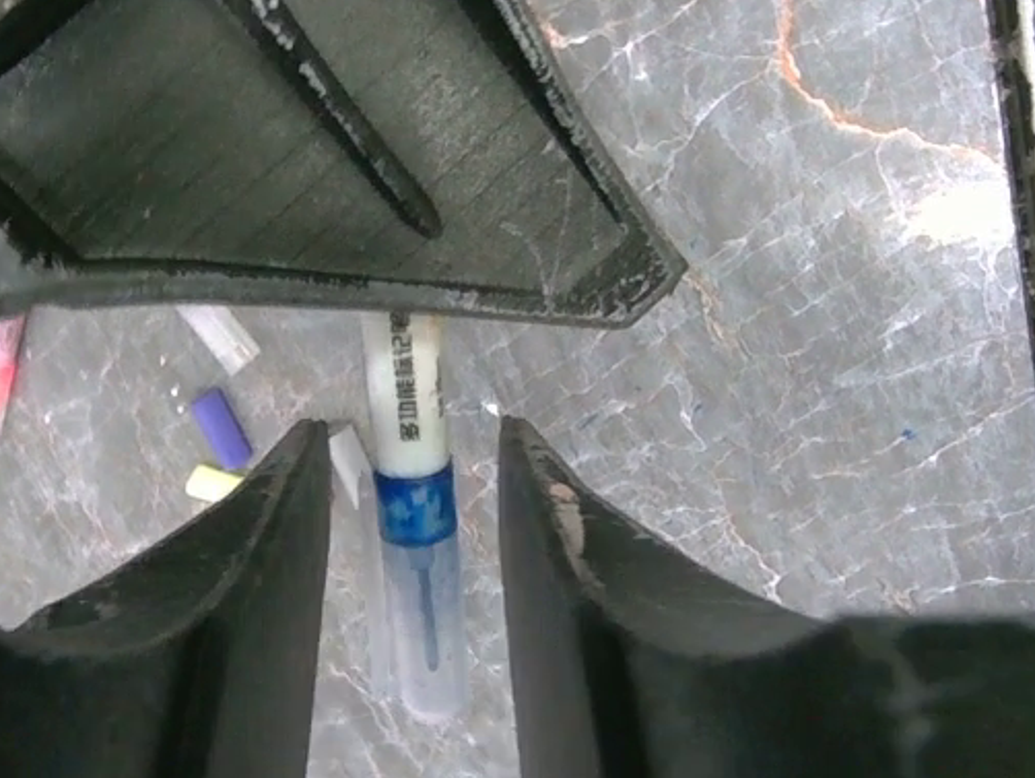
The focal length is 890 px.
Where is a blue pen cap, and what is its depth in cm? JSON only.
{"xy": [419, 510], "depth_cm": 12.8}
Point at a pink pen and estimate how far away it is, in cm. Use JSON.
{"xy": [7, 372], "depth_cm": 38.0}
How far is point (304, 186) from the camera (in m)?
0.10
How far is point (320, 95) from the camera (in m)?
0.10
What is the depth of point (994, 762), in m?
0.03
